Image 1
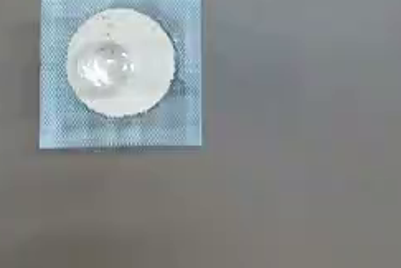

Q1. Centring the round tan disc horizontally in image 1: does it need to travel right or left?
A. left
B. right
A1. B

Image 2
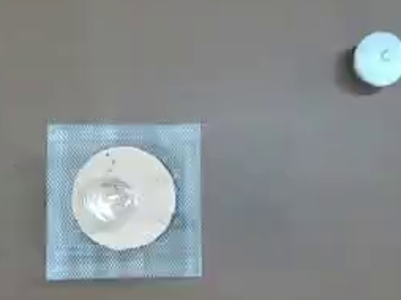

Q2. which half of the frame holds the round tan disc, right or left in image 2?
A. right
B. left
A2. B

